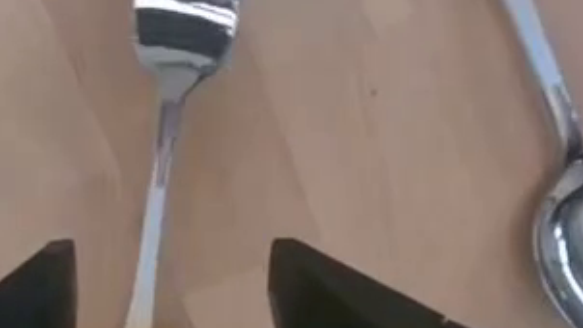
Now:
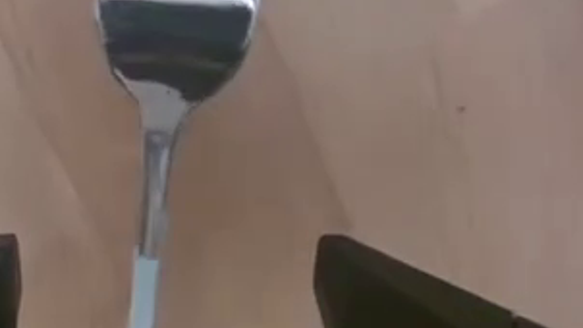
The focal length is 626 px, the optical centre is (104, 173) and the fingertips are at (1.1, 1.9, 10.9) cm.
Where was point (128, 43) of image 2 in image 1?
[151, 39]
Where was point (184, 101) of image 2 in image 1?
[187, 81]
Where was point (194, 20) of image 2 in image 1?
[196, 27]
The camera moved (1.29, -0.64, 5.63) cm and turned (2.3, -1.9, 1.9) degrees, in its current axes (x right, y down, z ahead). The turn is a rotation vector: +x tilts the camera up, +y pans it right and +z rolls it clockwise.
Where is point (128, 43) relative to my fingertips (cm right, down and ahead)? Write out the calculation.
In image 1: (151, 39)
Lens distortion: small
Corrected for the turn = (151, 39) rotated by (-2.3, 1.9, -1.9) degrees = (167, 63)
Disparity in x = 167 - 128 = 39 px
Pixels from centre = 167 - 104 = 63 px
Depth = (focal length · move right - pixels from centre · move ahead) / disparity = (626 · 1.29 - 63 · 5.63) / 39 = (807.54 - 354.69) / 39 = 452.85 / 39 = 11.6 cm
Right of the camera = (x - centre x) · depth / focal length = (128 - 104) · 11.6 / 626 = 0.4 cm
Down from the camera = (y - centre y) · depth / focal length = (43 - 173) · 11.6 / 626 = -2.4 cm
Offset = (right, down, depth) - fingertips = (0.4, -2.4, 11.6) - (1.1, 1.9, 10.9) = (-0.7, -4.3, 0.7) cm
Is that point where the fingertips would close? no
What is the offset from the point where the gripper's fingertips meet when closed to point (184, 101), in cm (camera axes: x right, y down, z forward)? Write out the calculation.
In image 1: (187, 81)
Lens distortion: small
Corrected for the turn = (187, 81) rotated by (-2.3, 1.9, -1.9) degrees = (205, 103)
Disparity in x = 205 - 184 = 21 px
Pixels from centre = 205 - 104 = 101 px
Depth = (focal length · move right - pixels from centre · move ahead) / disparity = (626 · 1.29 - 101 · 5.63) / 21 = (807.54 - 568.63) / 21 = 238.91 / 21 = 11.4 cm
Right of the camera = (x - centre x) · depth / focal length = (184 - 104) · 11.4 / 626 = 1.5 cm
Down from the camera = (y - centre y) · depth / focal length = (101 - 173) · 11.4 / 626 = -1.3 cm
Offset = (right, down, depth) - fingertips = (1.5, -1.3, 11.4) - (1.1, 1.9, 10.9) = (0.4, -3.2, 0.5) cm
Is that point where the fingertips would close? no
